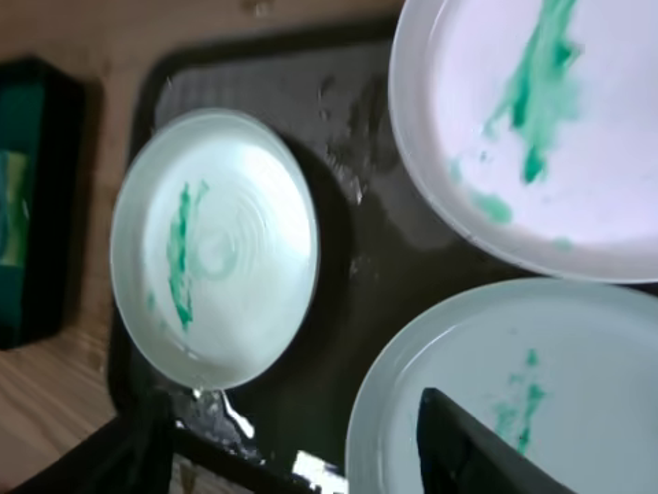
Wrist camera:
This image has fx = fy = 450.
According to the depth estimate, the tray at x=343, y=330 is 0.264m from the camera.
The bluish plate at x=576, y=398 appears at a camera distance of 0.205m.
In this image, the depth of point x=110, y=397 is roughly 0.361m.
